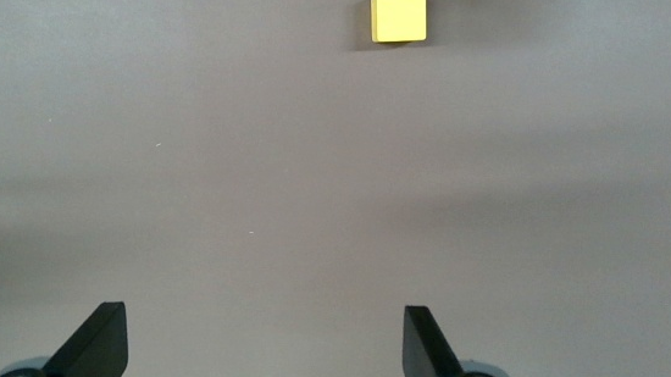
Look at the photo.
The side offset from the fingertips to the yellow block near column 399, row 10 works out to 0.112 metres right.
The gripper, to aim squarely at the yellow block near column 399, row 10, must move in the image up.
